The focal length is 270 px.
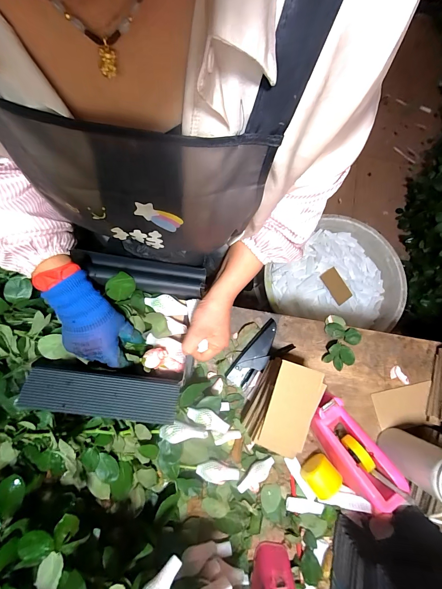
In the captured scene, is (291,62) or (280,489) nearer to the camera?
(291,62)

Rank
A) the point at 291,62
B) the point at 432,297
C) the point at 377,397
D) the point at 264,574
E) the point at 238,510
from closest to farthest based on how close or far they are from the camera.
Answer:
the point at 291,62 < the point at 264,574 < the point at 238,510 < the point at 377,397 < the point at 432,297

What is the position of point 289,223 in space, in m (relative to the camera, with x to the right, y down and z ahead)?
(0.098, -0.102, 0.387)

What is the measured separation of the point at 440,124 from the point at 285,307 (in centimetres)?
185.4

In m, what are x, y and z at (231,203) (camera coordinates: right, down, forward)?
(0.010, -0.093, 0.277)

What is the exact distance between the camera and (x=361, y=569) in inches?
16.62

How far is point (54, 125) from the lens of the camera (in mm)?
205

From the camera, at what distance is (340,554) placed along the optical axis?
1.579 ft

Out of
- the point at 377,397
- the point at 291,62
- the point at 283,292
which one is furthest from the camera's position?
the point at 283,292

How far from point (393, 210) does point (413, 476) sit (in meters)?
1.534

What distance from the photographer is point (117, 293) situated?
0.431 metres

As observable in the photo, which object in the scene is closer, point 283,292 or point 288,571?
point 288,571

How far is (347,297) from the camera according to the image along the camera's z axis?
109.1 cm

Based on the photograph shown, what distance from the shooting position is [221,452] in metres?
0.533

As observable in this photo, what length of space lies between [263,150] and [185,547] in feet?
1.961

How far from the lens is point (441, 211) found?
1.252 m

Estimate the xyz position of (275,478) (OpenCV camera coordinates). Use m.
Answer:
(0.105, 0.354, 0.524)

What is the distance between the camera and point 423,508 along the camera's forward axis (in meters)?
0.488

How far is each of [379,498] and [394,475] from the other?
0.141ft

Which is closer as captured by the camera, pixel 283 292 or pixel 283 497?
pixel 283 497

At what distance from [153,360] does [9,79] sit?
349 millimetres

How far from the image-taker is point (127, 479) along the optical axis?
50.0 centimetres

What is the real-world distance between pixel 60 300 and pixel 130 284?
0.326ft
